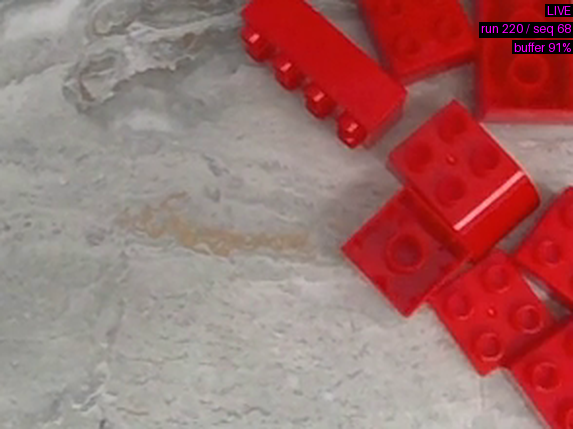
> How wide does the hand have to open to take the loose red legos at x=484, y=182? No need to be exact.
I'd put it at 5 cm.
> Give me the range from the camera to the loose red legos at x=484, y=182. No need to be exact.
Looks like 26 cm.
